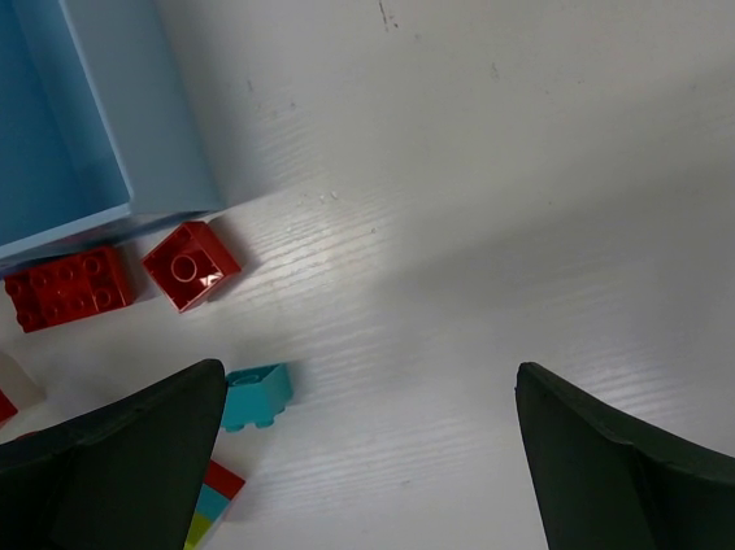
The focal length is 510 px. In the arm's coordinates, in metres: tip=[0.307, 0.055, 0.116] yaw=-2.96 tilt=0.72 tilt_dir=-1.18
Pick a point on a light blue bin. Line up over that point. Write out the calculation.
Light blue bin: at (83, 156)
Going straight down, the gripper lands at: (414, 311)
Gap right in the picture ≈ -0.168 m
Gap up in the picture ≈ 0.076 m
Picture right, in the arm's axes = (cos(yaw), sin(yaw)) = (cos(-2.96), sin(-2.96)) = (-0.984, -0.181)
Picture up, in the arm's axes = (-sin(yaw), cos(yaw)) = (0.181, -0.984)
Move = gap right × picture right + gap up × picture up = -0.168 × (-0.984, -0.181) + 0.076 × (0.181, -0.984) = (0.179, -0.044) m
New position = tip + move = (0.307, 0.055) + (0.179, -0.044) = (0.486, 0.011) m
Distance to move = √(0.179² + (-0.044)²) = 0.184 m
Already lined up (within 0.02 m)? 0.184 ≥ 0.02, so no
